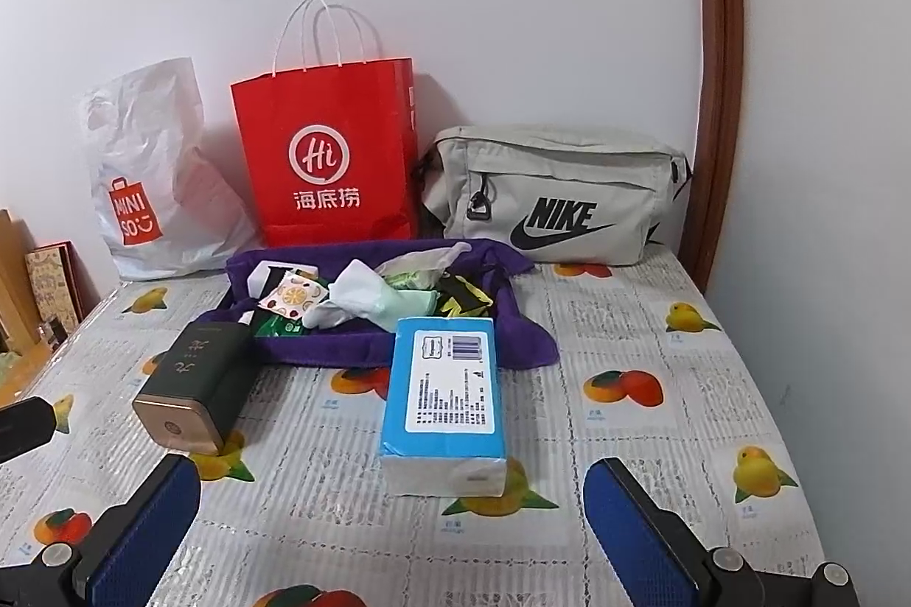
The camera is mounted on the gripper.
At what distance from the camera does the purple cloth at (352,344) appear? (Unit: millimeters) 443 mm
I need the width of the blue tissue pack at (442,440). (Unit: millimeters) 87 mm
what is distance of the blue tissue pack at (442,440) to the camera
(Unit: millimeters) 310 mm
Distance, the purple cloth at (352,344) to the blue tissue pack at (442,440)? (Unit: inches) 6.5 in
